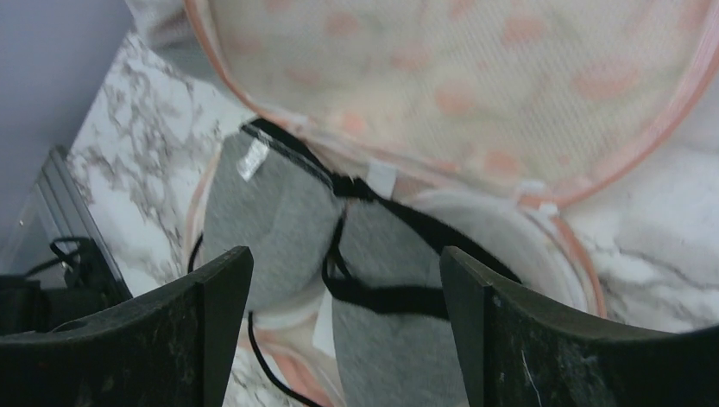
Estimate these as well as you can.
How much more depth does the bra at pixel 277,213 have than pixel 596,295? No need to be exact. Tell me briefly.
Roughly 76 millimetres farther from the camera.
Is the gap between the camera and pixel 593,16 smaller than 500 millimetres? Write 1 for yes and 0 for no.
1
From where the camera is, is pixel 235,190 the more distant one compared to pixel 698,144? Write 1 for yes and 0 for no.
1
